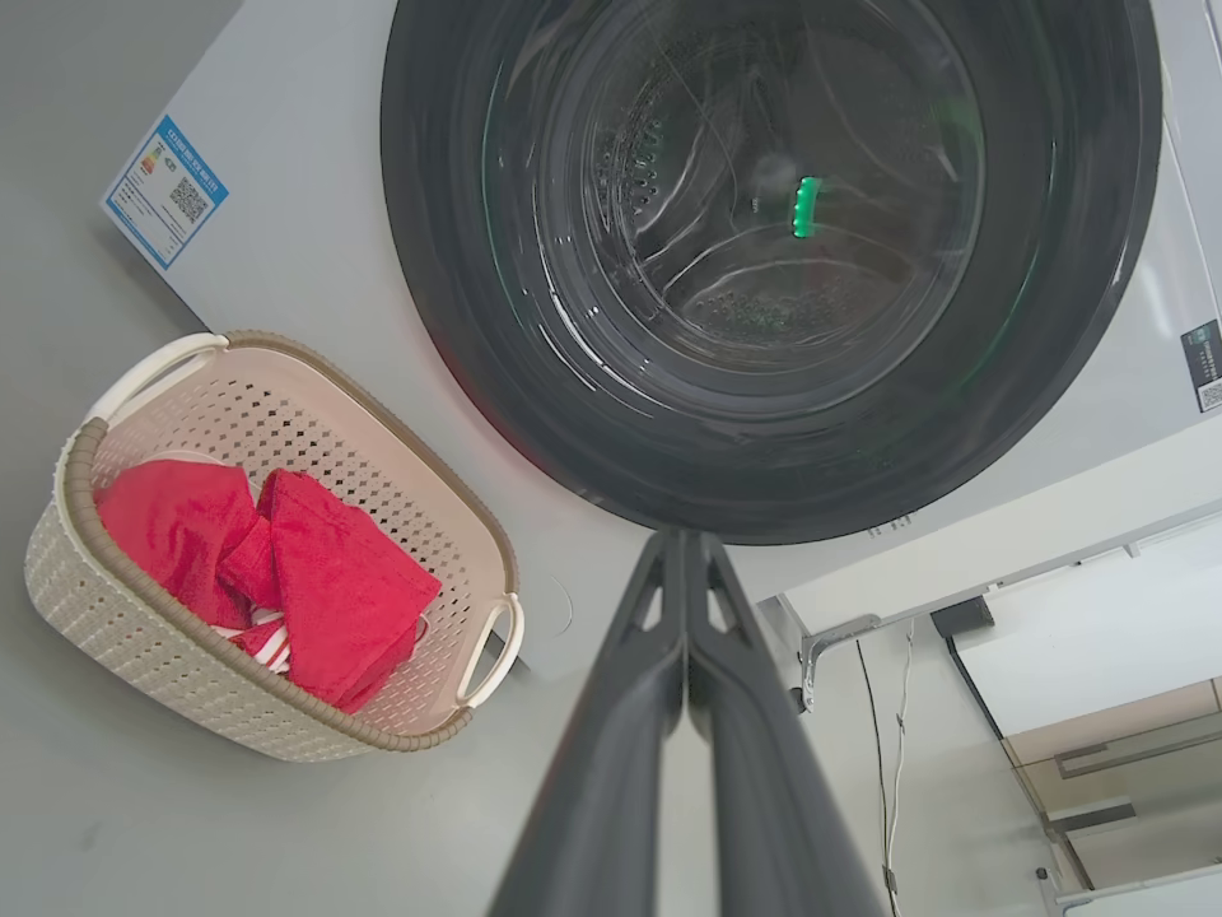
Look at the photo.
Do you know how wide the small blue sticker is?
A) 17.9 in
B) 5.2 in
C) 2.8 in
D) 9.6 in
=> C
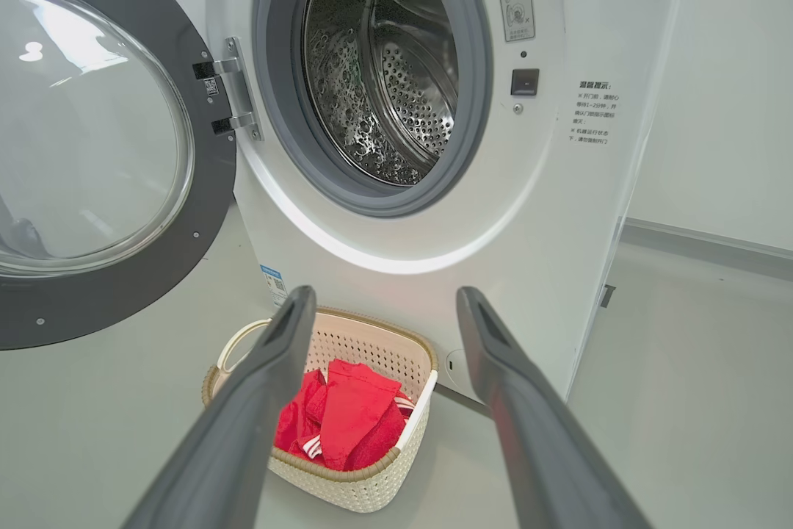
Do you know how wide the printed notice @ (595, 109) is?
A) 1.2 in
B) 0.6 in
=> A
